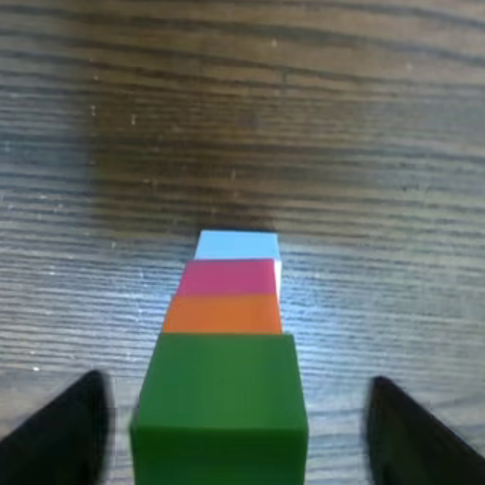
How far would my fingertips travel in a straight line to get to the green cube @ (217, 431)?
Roughly 3.0 cm.
